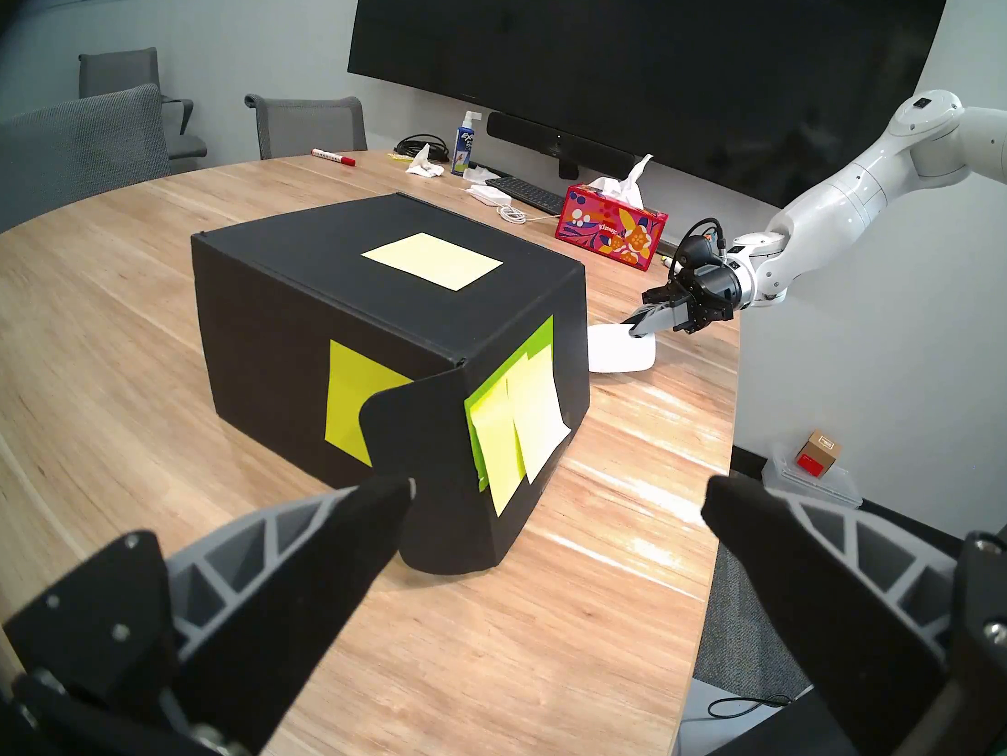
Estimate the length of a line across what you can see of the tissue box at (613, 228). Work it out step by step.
Real size ≈ 22.4 cm
Edge pixels: (562, 210), (657, 243)
Size in pixels = √((657 - 562)² + (243 - 210)²) = 101 px
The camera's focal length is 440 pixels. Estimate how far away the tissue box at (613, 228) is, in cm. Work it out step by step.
Depth = focal length × real size / size in pixels = 440 × 22.4 / 101 = 97.6 cm
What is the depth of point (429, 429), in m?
0.229
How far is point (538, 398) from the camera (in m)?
0.316
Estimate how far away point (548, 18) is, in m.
1.120
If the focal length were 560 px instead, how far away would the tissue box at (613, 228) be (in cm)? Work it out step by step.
Depth = focal length × real size / size in pixels = 560 × 22.4 / 101 = 124.2 cm
